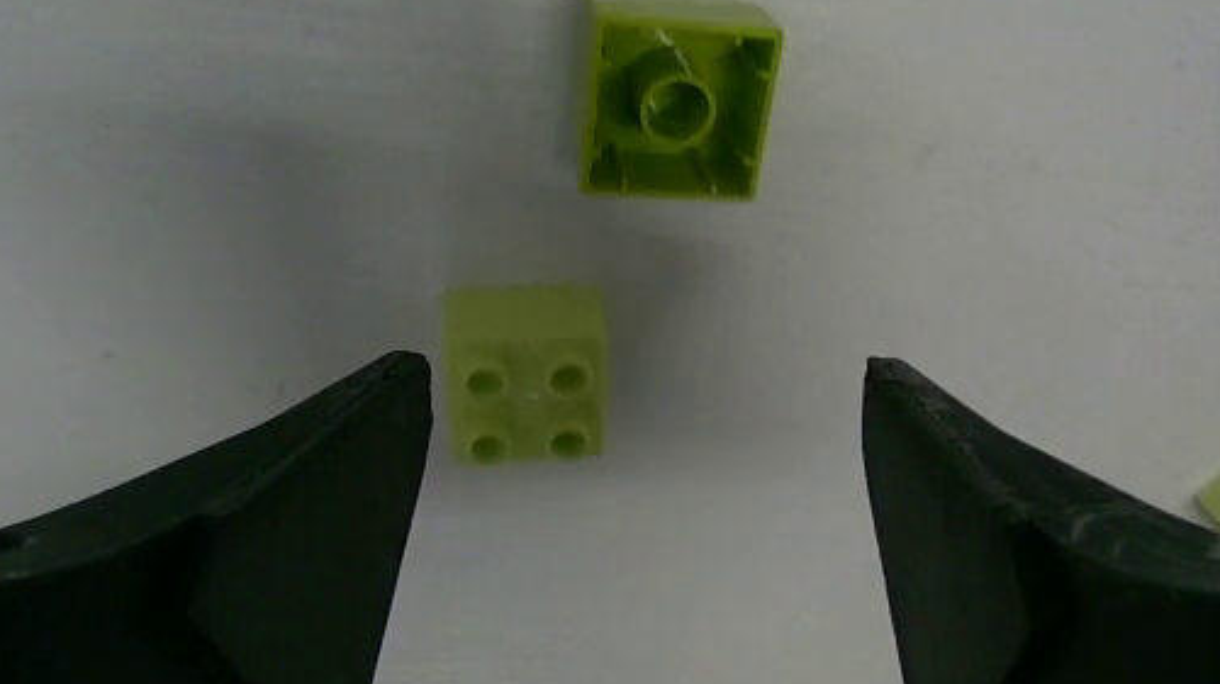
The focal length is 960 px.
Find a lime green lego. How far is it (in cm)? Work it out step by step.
Position in the image: (680, 66)
Opposite edges: (588, 91), (770, 99)
Apparent size = sqrt((770 - 588)^2 + (99 - 91)^2) = 182 px
Physical size ≈ 3.1 cm
Depth = focal length * physical size / apparent size = 960 * 3.1 / 182 = 16.4 cm
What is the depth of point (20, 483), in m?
0.202
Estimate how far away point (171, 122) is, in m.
0.171
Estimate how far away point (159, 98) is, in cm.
16.8
